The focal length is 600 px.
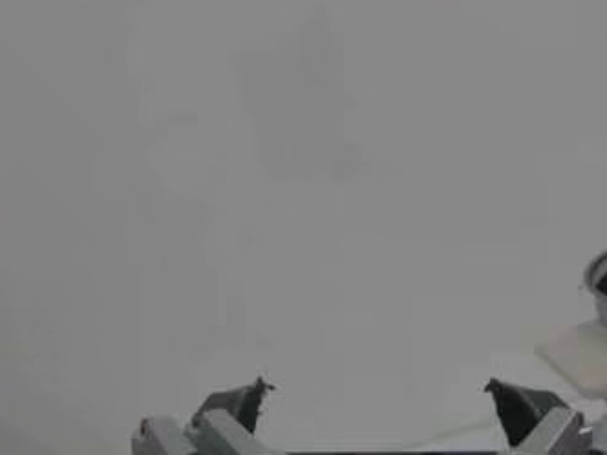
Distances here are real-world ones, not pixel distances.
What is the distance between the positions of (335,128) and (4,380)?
0.44 metres

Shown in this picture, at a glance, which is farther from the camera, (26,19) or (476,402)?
(476,402)

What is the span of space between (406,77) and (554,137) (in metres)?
0.17

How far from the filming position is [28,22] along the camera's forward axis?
599mm

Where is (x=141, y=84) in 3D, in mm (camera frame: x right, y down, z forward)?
(-158, -140, 611)

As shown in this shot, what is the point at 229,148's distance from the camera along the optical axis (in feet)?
2.04

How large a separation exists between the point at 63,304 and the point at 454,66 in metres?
0.47

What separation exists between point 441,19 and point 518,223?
0.23 metres

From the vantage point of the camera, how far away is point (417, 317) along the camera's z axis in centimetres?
65.7

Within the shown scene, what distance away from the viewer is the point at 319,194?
0.63 m

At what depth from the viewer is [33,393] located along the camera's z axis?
65.8 cm

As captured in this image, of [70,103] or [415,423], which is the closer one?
[70,103]

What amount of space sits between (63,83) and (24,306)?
231 mm

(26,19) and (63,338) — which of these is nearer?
(26,19)

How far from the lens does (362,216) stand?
0.64 metres

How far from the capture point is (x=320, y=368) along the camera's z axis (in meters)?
0.66

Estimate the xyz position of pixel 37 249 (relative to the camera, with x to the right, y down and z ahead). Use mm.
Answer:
(-270, 23, 632)

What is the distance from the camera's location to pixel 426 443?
668mm

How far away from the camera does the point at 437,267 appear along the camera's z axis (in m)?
0.65

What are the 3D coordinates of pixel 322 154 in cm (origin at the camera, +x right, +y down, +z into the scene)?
(2.1, -7.5, 62.6)

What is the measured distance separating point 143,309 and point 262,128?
227mm
